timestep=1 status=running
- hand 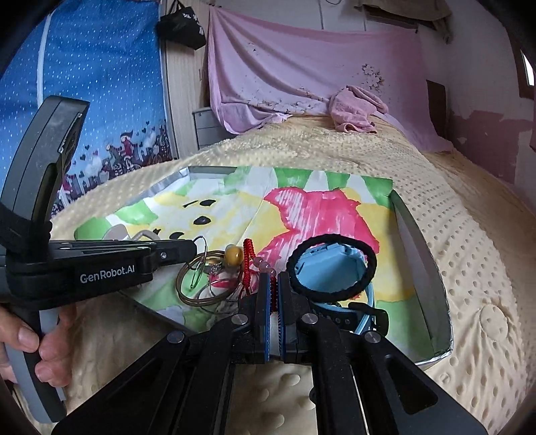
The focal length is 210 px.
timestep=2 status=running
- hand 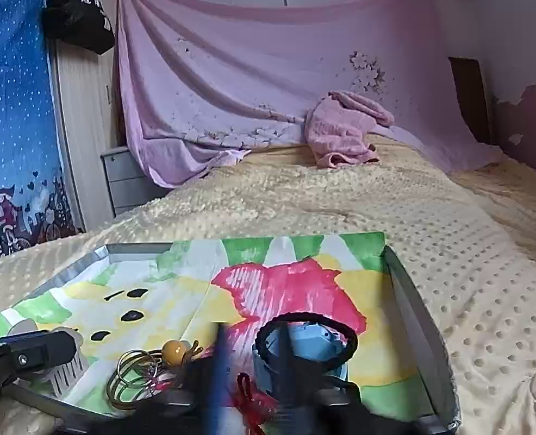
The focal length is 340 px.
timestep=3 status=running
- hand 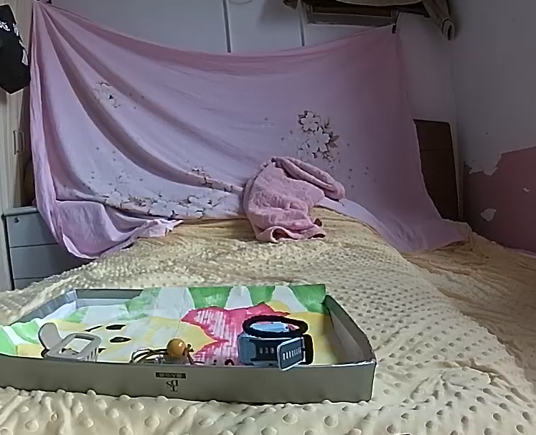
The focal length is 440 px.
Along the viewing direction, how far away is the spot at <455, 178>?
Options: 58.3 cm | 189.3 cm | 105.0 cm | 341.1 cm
189.3 cm

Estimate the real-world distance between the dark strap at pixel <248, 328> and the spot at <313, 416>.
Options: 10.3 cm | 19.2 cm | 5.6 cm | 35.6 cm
10.3 cm

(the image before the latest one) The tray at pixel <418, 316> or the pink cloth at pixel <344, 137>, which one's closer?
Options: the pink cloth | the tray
the tray

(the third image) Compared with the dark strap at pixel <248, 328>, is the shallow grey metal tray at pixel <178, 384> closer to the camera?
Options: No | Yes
Yes

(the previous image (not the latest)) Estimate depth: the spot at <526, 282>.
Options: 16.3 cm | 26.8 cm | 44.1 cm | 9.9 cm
26.8 cm

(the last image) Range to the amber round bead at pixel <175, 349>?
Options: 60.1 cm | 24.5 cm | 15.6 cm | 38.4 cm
38.4 cm

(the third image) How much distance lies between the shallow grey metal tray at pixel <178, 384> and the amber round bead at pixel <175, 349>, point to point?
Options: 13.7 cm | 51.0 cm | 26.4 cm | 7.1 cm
7.1 cm

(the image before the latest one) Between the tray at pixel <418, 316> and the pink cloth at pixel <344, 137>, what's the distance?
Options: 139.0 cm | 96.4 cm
96.4 cm

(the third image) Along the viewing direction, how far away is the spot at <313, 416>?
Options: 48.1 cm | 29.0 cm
29.0 cm

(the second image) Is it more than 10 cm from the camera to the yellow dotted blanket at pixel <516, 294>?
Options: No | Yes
Yes

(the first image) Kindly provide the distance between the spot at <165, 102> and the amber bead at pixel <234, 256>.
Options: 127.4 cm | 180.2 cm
127.4 cm

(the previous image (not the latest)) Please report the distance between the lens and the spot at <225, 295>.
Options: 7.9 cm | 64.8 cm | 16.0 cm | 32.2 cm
32.2 cm

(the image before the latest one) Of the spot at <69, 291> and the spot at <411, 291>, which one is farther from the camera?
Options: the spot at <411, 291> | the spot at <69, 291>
the spot at <69, 291>

